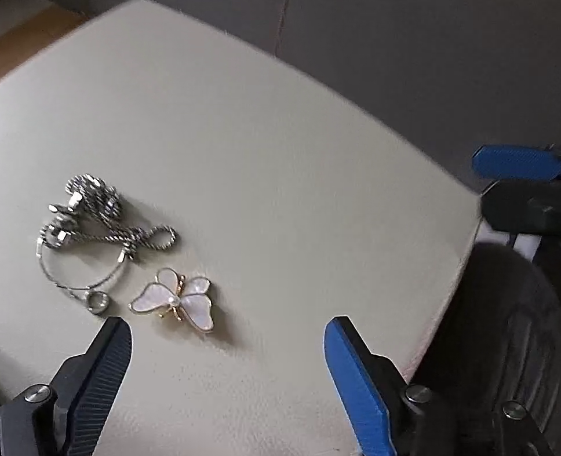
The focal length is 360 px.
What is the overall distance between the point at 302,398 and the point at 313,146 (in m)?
0.151

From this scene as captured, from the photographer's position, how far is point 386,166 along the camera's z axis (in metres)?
0.231

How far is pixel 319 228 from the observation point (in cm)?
20.1

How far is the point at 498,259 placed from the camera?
0.898 feet

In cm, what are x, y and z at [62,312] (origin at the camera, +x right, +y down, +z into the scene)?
(-10.7, 4.3, 15.1)

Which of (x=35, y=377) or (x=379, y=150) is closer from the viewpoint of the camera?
(x=35, y=377)

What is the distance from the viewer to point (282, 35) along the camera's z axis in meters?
0.629

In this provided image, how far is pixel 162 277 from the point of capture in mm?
171

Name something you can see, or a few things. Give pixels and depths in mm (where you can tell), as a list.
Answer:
- butterfly brooch (178, 301): 167 mm
- silver chain (95, 226)

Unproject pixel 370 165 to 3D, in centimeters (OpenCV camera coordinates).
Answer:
(6.0, -4.1, 22.9)

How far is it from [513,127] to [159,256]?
573 millimetres

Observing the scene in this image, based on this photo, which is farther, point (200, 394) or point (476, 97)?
point (476, 97)

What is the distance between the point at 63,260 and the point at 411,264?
0.640ft

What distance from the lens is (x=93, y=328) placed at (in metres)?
0.151

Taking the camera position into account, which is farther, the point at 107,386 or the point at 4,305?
the point at 4,305

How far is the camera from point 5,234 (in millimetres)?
159

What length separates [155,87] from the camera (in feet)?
0.748

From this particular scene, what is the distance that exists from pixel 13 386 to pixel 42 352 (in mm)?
25
